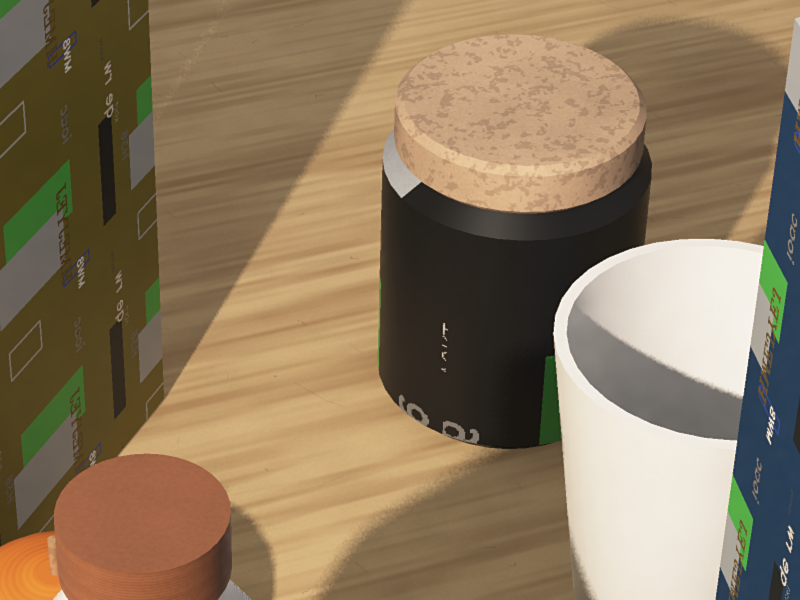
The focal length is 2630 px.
Along the viewing direction, how far away is the jar at column 500, row 226, in centimetres? -> About 67.6 centimeters.
How far is the spot at column 598, row 595 to the jar at column 500, row 226, in centimetres? -> About 10.1 centimeters.
Okay, the spot at column 227, row 503 versus the spot at column 598, row 595: which one's closer to the camera? -> The spot at column 227, row 503.
How far is the spot at column 566, row 193 from where the picture was taken, in centimetres? -> About 67.2 centimeters.
